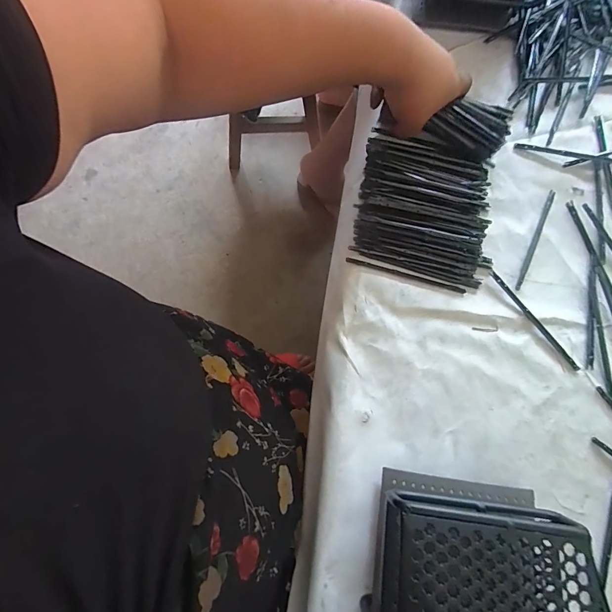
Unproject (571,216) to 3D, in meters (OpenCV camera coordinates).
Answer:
(0.307, -0.104, 0.419)

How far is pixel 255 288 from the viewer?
924 mm

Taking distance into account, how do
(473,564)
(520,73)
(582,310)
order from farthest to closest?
(520,73)
(582,310)
(473,564)

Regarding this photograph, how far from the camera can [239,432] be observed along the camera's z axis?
1.063ft

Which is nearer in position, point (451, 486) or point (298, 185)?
point (451, 486)

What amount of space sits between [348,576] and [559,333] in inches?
12.71

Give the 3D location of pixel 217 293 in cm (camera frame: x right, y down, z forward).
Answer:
(-22.5, -3.2, 92.3)

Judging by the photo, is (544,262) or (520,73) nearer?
(544,262)

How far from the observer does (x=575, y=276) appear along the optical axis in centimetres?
40.1

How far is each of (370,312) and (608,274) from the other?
0.270m

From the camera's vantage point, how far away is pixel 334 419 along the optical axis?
36.3cm

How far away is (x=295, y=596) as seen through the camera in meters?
0.354

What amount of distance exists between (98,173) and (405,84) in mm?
920

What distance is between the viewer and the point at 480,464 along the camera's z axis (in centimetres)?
35.2

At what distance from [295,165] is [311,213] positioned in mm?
148

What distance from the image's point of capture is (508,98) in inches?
17.52

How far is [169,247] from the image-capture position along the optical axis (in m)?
0.959

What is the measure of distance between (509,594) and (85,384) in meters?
0.310

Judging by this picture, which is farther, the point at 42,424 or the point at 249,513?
the point at 249,513

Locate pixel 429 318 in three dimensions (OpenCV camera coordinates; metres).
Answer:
(0.135, 0.014, 0.393)

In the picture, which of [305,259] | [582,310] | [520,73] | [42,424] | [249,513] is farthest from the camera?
[305,259]

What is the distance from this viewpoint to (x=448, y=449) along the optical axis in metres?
0.360

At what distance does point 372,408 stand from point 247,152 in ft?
2.906
